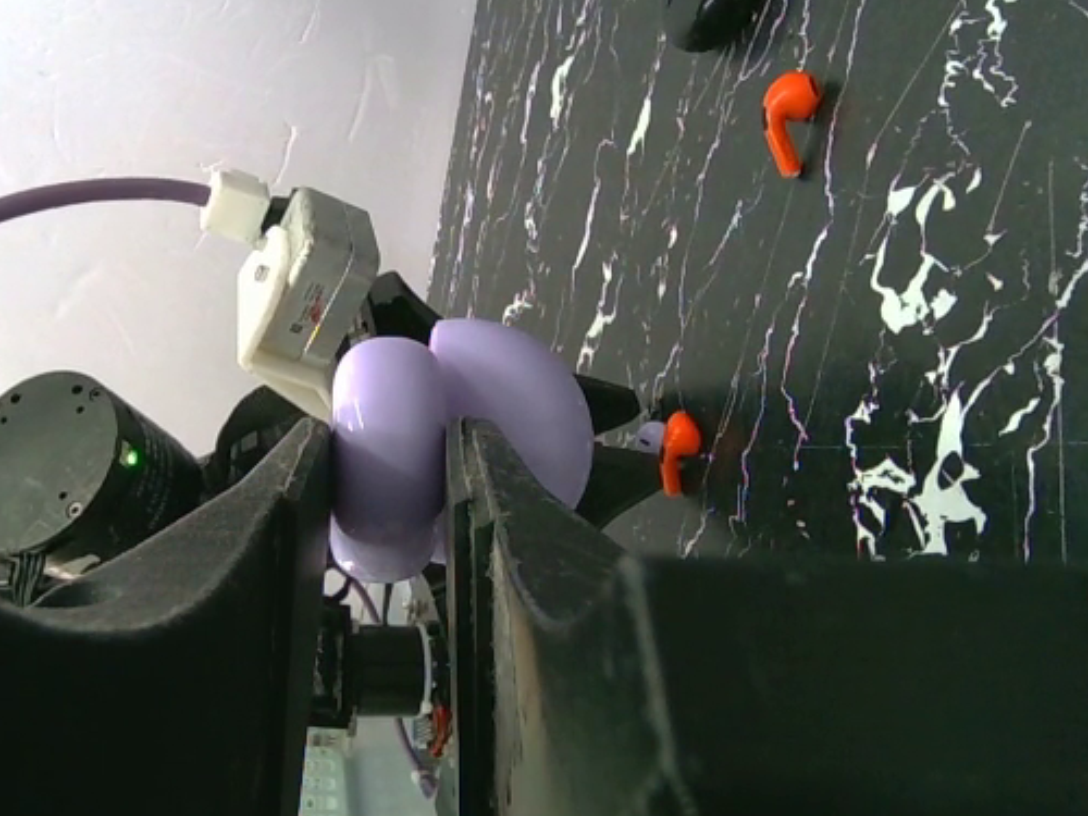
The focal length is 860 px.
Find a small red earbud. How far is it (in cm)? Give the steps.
Location: (793, 99)
Edge pixels: (774, 162), (800, 72)
Apparent size = √((800 − 774)² + (162 − 72)²) = 94 px
Real size ≈ 2.8 cm
Distance from the camera = focal length × real size / apparent size = 860 × 2.8 / 94 = 25.6 cm
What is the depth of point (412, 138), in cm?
78.1
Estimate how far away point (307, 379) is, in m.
0.255
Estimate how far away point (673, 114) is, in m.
0.363
